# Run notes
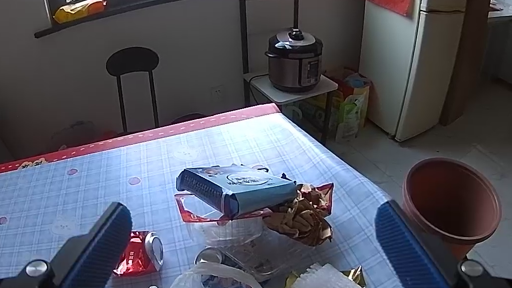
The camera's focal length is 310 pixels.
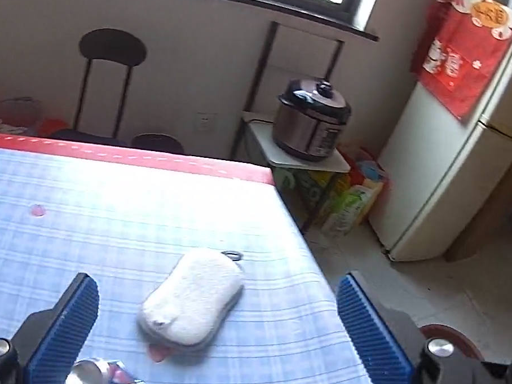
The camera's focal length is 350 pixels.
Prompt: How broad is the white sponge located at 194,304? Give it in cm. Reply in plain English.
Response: 8.9 cm or so.

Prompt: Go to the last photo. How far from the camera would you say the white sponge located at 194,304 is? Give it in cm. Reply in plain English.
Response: Its depth is about 39.6 cm.

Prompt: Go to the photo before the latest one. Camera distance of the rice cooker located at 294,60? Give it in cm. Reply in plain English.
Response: The depth is 141.6 cm.

